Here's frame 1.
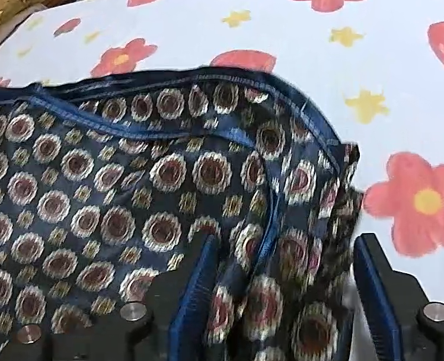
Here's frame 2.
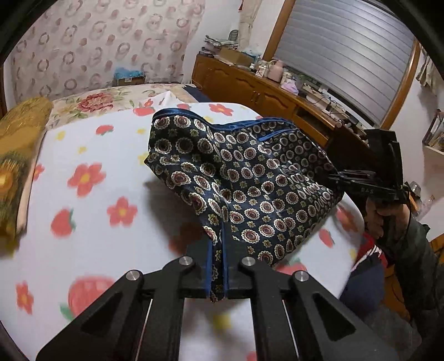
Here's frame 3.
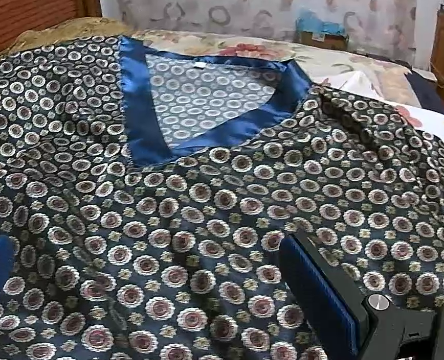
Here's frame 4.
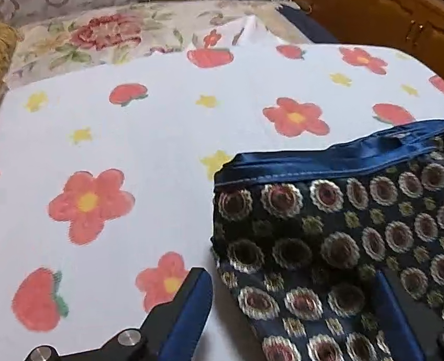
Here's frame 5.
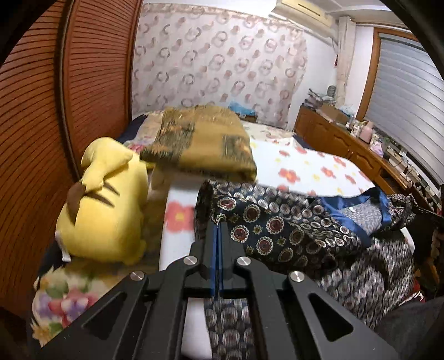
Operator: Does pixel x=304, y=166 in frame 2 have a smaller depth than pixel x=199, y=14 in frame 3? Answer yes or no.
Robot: Yes.
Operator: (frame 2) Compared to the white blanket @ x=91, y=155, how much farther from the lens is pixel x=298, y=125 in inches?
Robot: 39.2in.
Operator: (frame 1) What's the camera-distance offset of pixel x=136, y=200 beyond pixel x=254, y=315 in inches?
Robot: 2.4in.
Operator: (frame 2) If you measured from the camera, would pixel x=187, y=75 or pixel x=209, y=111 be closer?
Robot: Pixel x=209, y=111.
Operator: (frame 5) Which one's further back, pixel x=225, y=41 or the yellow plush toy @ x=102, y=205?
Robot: Pixel x=225, y=41.
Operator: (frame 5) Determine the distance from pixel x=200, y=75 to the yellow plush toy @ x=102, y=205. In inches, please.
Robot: 79.1in.
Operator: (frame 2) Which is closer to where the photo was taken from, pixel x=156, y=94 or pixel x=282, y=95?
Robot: Pixel x=156, y=94.
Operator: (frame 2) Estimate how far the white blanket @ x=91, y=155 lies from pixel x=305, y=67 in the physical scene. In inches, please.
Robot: 76.3in.
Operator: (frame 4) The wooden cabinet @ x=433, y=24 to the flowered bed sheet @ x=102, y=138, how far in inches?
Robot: 58.1in.
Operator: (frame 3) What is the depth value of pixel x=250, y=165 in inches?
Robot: 11.5in.
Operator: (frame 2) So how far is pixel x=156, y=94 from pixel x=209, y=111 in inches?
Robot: 36.3in.
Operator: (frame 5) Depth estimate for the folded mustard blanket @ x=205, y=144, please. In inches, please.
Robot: 12.0in.
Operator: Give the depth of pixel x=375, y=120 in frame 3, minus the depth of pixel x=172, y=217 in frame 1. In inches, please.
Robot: 6.8in.
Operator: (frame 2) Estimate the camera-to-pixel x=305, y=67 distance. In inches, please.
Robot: 50.4in.
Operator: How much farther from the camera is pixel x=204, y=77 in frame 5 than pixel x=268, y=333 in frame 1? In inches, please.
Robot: 66.0in.
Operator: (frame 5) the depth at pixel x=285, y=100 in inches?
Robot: 80.0in.
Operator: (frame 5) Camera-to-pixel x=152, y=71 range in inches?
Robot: 64.1in.
